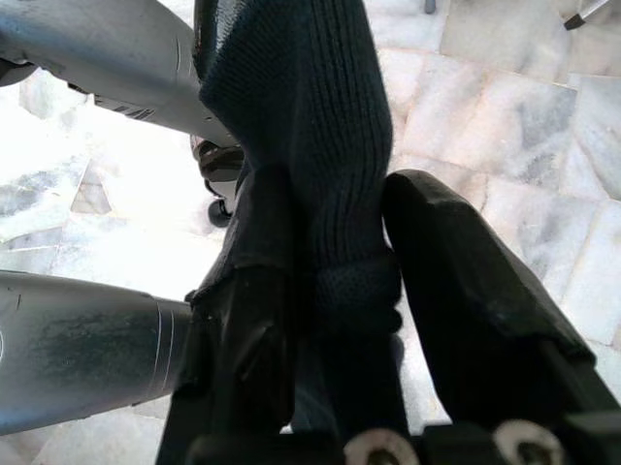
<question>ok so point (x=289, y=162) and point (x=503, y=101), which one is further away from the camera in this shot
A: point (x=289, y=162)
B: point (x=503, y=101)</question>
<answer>B</answer>
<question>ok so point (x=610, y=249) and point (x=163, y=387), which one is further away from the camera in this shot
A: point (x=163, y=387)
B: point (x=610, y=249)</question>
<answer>B</answer>
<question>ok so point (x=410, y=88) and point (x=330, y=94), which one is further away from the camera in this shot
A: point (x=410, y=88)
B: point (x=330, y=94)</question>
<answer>A</answer>
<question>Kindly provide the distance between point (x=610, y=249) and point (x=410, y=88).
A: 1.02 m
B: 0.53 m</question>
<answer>B</answer>
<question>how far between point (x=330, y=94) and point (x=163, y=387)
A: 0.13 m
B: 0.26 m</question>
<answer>B</answer>
